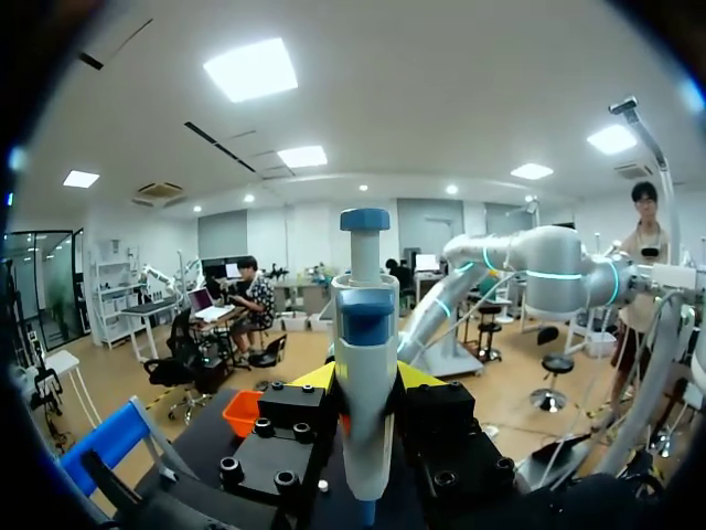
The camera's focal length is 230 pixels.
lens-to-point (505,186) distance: 3.8m
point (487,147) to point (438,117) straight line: 1.0m
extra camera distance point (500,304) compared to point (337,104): 0.5m
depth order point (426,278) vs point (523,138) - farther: point (426,278)
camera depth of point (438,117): 2.0m
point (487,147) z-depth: 2.5m
